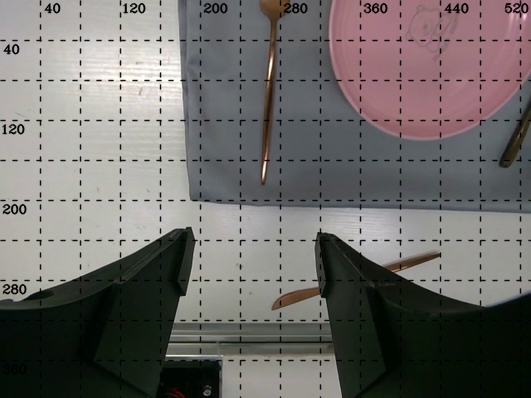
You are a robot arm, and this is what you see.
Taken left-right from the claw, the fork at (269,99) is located 0.8 cm to the right.
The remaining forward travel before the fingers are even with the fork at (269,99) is 19.3 cm.
